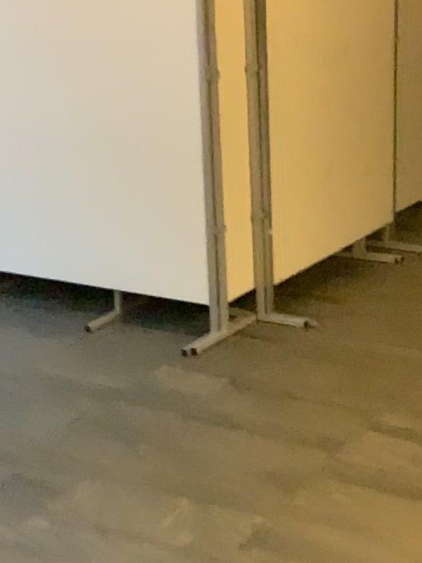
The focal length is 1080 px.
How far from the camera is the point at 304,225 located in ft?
15.3

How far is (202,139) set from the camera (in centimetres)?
407

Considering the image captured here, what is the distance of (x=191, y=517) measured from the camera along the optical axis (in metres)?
2.99

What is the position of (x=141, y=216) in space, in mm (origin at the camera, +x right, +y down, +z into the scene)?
(-280, -265, 4361)

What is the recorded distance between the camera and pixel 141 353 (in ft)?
13.6

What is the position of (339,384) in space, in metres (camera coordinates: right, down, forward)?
(0.45, 0.36, 3.81)

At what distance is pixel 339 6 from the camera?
184 inches

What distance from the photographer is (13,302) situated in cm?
475

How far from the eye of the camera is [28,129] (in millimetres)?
4540

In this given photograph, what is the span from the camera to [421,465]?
3195mm

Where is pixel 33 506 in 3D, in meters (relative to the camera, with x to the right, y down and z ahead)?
(-0.49, 0.62, 3.09)

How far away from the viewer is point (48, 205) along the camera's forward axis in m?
4.61
